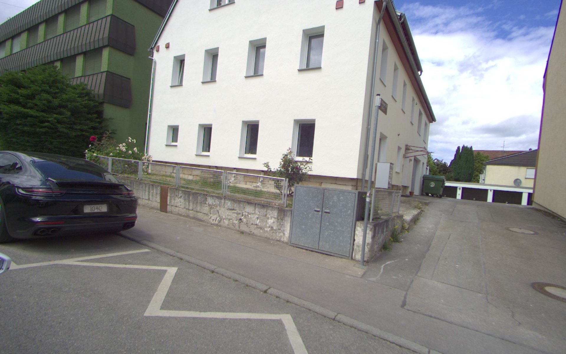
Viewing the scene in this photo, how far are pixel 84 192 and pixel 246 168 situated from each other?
6090mm

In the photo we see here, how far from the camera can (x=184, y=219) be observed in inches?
303

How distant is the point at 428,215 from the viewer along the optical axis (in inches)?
393

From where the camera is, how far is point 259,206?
6569 millimetres

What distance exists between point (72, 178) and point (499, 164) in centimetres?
4250

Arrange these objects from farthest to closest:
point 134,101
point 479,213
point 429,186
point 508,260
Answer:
point 429,186, point 134,101, point 479,213, point 508,260

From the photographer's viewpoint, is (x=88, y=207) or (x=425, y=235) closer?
(x=88, y=207)

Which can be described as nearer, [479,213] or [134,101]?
[479,213]

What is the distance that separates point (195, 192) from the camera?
25.2 feet

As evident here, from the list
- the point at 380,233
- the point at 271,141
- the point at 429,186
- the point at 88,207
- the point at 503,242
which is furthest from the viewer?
the point at 429,186

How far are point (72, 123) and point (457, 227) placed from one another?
1655cm

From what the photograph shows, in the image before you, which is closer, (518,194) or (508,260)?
(508,260)

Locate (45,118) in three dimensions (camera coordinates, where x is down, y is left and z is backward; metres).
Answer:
(-2.74, 10.16, -12.40)

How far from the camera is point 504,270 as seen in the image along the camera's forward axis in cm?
549

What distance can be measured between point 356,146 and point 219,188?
4152 millimetres

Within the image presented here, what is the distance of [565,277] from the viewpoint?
5.33 metres

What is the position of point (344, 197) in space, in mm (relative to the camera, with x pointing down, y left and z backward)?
(238, -1141, -5543)

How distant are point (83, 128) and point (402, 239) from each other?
1455cm

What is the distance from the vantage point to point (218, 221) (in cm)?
727

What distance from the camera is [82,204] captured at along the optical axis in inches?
167

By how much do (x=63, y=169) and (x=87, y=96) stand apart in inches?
458

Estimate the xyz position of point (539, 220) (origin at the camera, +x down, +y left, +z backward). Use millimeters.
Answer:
(1195, -8863, -10106)

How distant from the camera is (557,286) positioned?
497 cm
